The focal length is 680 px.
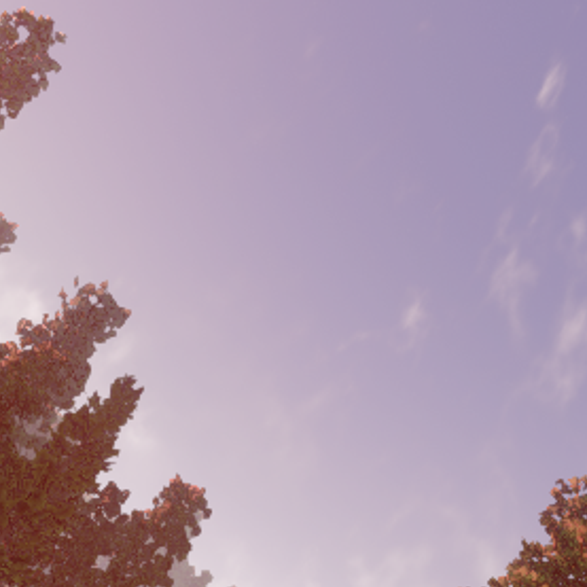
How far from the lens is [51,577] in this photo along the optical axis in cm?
5879

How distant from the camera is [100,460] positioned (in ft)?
202

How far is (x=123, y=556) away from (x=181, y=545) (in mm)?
5635

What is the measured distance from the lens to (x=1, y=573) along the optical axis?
55583 millimetres

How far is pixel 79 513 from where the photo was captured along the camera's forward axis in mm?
61476

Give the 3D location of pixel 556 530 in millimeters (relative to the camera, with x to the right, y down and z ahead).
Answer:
(24332, 22802, 66434)

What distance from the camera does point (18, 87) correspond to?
7279 centimetres

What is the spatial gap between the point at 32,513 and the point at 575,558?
48.0 meters

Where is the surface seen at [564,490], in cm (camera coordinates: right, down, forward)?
(2782, 2107, 7412)

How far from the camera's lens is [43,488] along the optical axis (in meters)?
56.7

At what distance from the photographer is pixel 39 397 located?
6205 cm

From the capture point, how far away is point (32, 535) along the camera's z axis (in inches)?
2238

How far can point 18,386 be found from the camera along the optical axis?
58.1 metres

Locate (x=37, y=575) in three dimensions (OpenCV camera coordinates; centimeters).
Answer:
(-2384, 2623, 5815)
